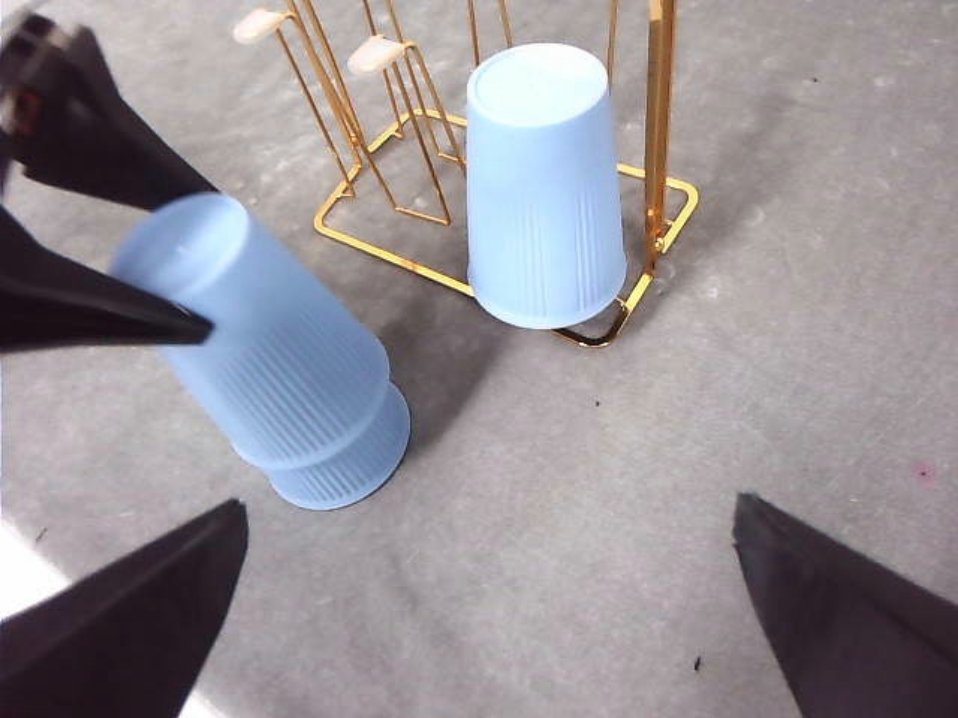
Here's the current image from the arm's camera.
**Align with the blue cup located at (x=291, y=374): left or right?**
Left.

**Determine the axial distance between the fingertips and the blue cup located at (x=291, y=374).**
About 14.8 cm.

